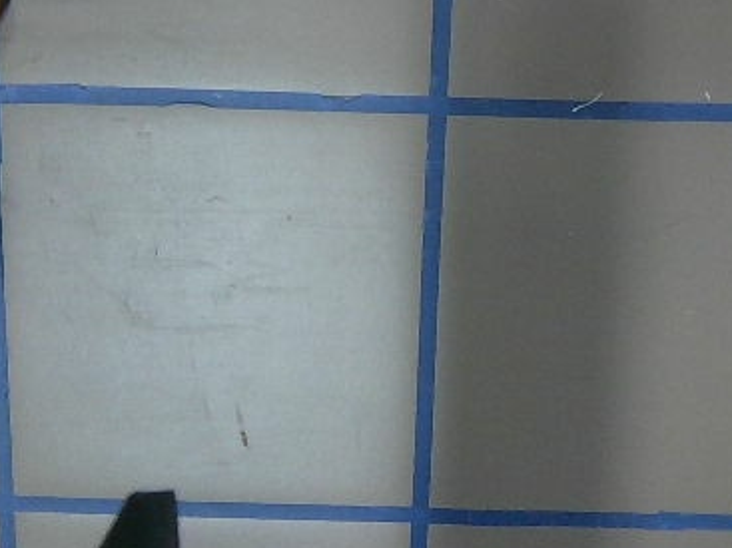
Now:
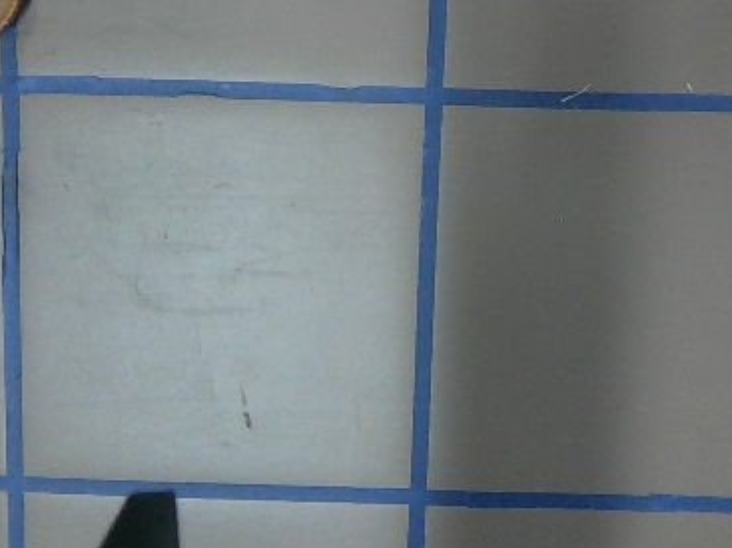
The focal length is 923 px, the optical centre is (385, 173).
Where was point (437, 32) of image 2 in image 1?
[441, 38]
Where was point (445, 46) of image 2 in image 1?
[450, 53]
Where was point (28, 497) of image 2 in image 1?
[20, 516]
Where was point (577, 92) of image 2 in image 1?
[588, 101]
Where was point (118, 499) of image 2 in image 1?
[115, 510]
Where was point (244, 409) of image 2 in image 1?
[240, 427]
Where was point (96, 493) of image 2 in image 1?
[89, 512]
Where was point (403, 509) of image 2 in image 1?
[405, 527]
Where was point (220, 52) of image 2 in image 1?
[211, 60]
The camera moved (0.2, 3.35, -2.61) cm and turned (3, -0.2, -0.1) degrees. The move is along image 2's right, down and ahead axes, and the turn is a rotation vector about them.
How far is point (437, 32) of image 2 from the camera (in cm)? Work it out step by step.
Match in image 1: (441, 38)
Lens distortion: small
With the camera's turn undone = (441, 38) rotated by (-3, 0.2, 0.1) degrees = (444, 87)
Parallax in y = 87 - 32 = 55 px
Pixels from centre = 87 - 173 = -86 px
Depth = (focal length * move down - pixels from centre * move ahead) / parallax = (923 * 3.35 - (-86) * (-2.61)) / 55 = (3092.05 - 224.46) / 55 = 2867.59 / 55 = 52.1 cm
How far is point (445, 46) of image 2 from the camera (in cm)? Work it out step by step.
Match in image 1: (450, 53)
Lens distortion: small
With the camera's turn undone = (450, 53) rotated by (-3, 0.2, 0.1) degrees = (453, 102)
Parallax in y = 102 - 46 = 56 px
Pixels from centre = 102 - 173 = -71 px
Depth = (focal length * move down - pixels from centre * move ahead) / parallax = (923 * 3.35 - (-71) * (-2.61)) / 56 = (3092.05 - 185.31) / 56 = 2906.74 / 56 = 51.9 cm
